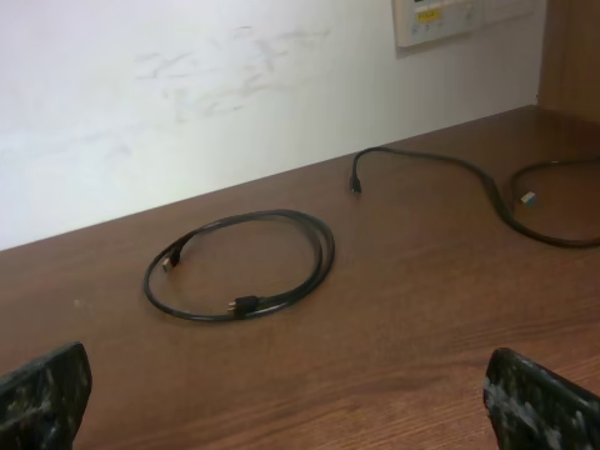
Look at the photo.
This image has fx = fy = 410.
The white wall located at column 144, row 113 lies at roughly 54.5 cm from the camera.
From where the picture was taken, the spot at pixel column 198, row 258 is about 47.0 cm away.
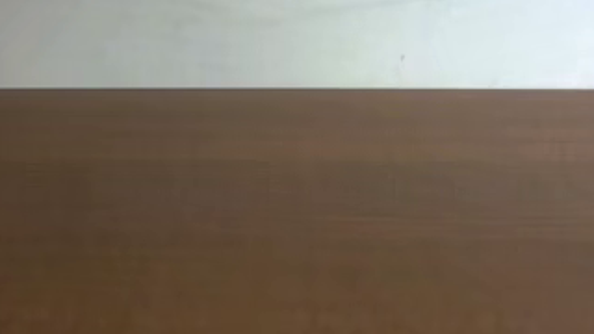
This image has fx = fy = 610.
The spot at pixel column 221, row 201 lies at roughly 44.2 cm from the camera.
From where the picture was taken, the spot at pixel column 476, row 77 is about 63.0 cm away.
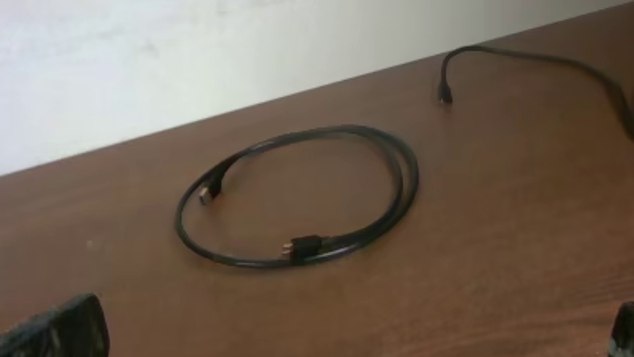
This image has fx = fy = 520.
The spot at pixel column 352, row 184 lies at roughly 44.1 cm from the camera.
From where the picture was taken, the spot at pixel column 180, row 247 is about 42.9 cm away.
